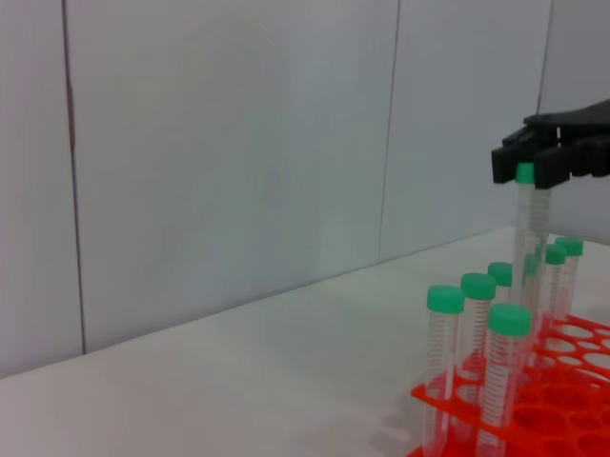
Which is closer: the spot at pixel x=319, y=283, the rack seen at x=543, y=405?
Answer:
The closer one is the rack seen at x=543, y=405.
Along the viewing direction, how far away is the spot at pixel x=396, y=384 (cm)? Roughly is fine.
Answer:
Approximately 47 centimetres.
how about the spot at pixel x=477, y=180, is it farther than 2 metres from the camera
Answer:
no
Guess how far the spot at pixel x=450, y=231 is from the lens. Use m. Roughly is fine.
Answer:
Estimated at 0.87 metres.
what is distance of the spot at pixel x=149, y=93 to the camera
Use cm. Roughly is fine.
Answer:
The camera is 50 centimetres from the spot at pixel x=149, y=93.
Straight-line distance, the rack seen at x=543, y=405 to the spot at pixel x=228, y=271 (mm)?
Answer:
Close to 340 millimetres.
